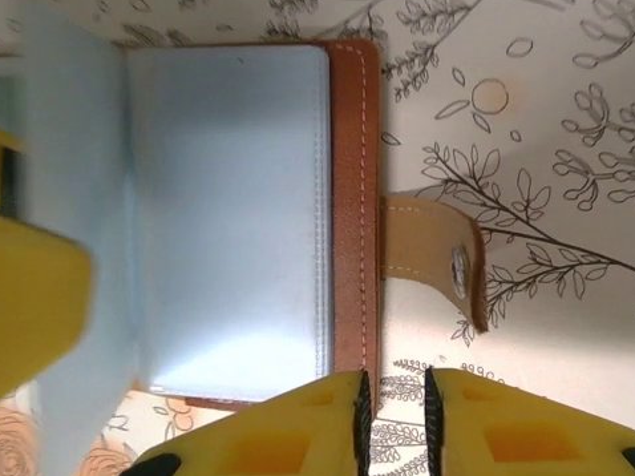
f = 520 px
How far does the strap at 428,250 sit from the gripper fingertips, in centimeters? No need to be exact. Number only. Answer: 5
